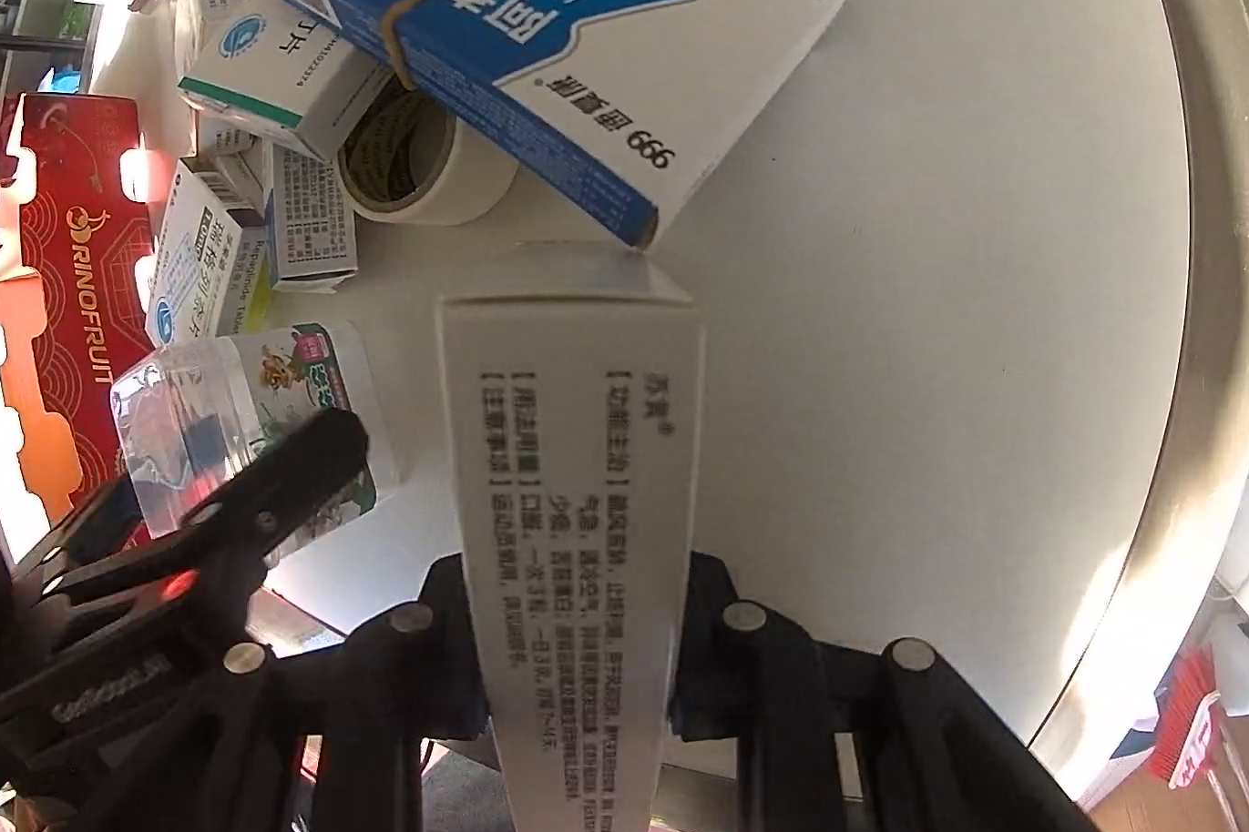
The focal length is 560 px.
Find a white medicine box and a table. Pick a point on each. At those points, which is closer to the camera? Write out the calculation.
White medicine box: at (569, 407), depth ≈ 5.7 cm
Table: at (988, 205), depth ≈ 10.3 cm
Depths: 5.7 < 10.3
Closer to the camera: white medicine box
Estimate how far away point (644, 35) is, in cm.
8.1
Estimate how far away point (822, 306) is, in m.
0.13
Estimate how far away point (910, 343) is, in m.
0.12
